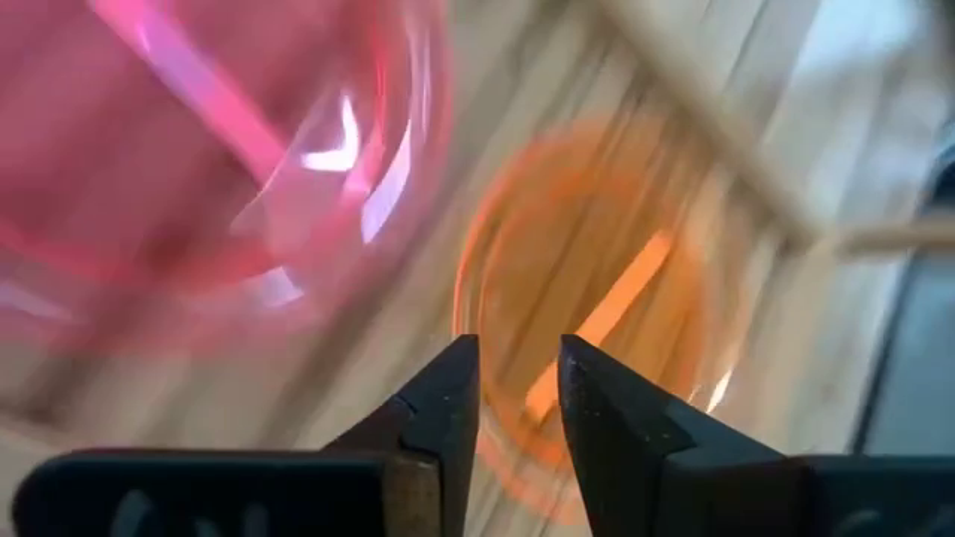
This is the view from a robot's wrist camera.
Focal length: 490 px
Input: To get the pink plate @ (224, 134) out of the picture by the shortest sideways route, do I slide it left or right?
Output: Left.
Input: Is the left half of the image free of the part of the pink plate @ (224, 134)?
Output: No.
